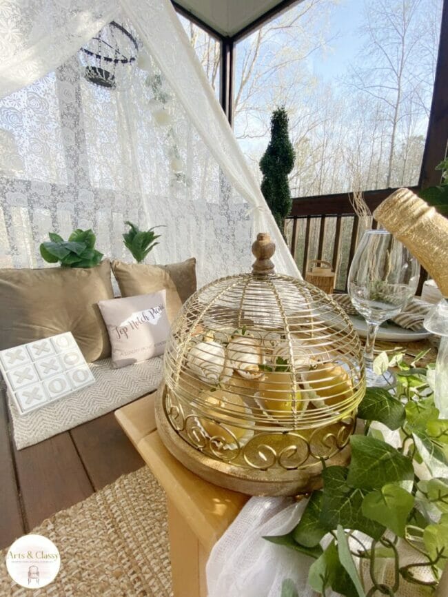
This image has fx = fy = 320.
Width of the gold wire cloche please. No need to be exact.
From the image, the width of the gold wire cloche is estimated at 26 centimetres.
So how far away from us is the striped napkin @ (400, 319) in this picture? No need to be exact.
The distance from the camera to the striped napkin @ (400, 319) is 75 centimetres.
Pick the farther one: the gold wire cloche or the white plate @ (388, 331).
Looking at the gold wire cloche and the white plate @ (388, 331), the one further back is the white plate.
